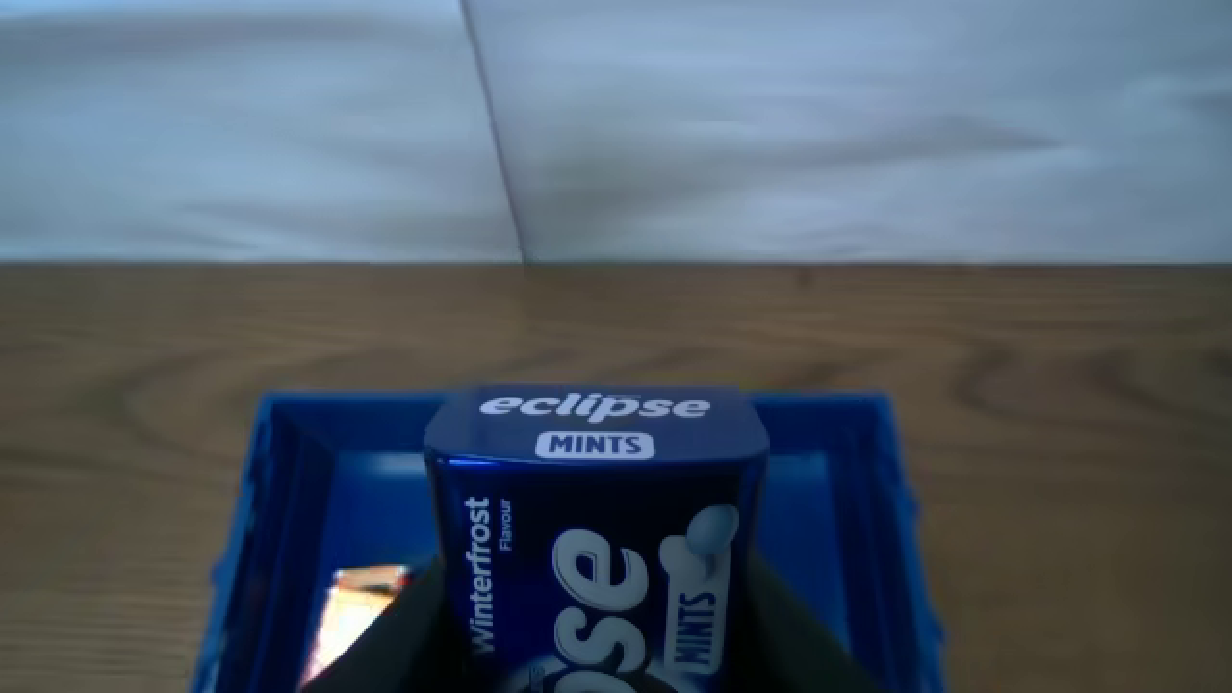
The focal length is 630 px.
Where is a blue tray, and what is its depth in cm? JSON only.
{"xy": [335, 501], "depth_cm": 34.3}
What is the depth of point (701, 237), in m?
0.379
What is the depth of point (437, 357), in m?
0.395
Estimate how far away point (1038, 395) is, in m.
0.382
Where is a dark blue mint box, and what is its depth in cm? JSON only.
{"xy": [597, 480], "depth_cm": 5.8}
